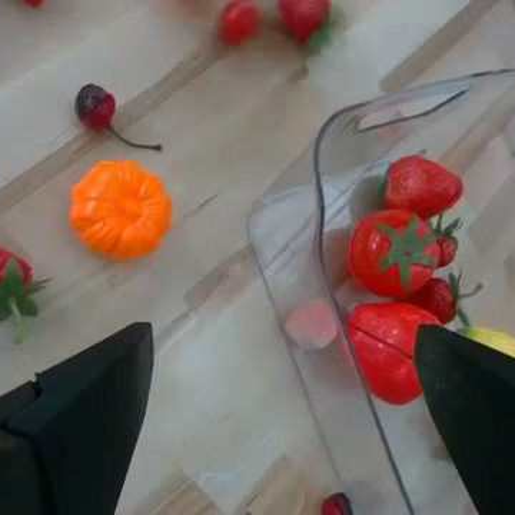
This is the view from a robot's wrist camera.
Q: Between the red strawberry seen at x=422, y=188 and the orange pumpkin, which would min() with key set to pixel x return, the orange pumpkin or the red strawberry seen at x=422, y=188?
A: The orange pumpkin
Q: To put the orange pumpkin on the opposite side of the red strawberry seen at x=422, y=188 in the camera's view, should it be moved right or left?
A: Right
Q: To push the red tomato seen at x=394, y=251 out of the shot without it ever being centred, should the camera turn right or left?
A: Left
